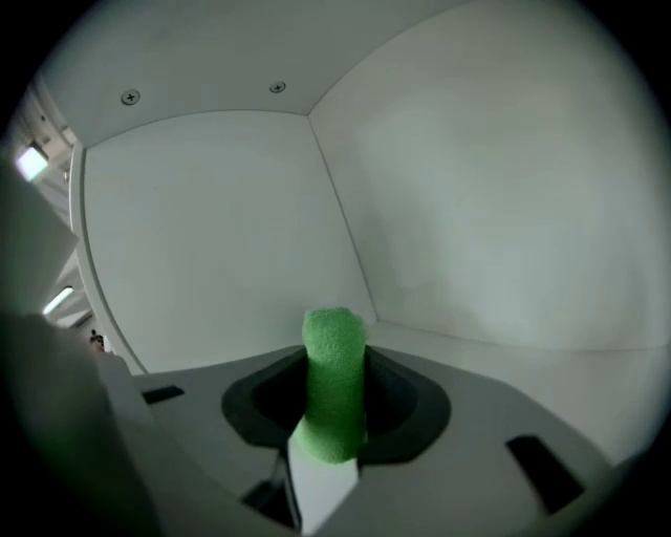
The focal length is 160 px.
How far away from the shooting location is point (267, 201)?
0.448ft

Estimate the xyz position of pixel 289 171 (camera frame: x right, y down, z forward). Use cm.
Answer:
(-4.9, -10.1, 14.9)

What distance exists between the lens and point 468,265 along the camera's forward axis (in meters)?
0.116

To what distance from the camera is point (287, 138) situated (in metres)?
0.143

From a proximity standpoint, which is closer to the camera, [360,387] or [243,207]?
[360,387]

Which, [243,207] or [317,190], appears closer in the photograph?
[243,207]

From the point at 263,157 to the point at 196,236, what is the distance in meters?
0.097

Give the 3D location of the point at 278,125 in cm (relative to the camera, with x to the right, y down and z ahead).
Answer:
(-6.4, -15.7, 13.4)

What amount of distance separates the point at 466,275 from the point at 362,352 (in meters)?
0.114

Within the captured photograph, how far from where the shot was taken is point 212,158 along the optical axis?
3.95 inches

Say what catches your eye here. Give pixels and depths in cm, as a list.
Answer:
- cloth (333, 372): 8.3 cm

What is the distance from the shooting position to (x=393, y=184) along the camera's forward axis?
0.135 m

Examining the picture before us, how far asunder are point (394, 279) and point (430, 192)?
10.2 centimetres

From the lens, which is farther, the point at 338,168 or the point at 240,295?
the point at 338,168

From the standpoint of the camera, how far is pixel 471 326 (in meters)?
0.130

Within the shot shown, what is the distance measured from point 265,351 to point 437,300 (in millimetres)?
181

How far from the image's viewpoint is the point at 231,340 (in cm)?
11.5

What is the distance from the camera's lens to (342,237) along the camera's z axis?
0.637 ft
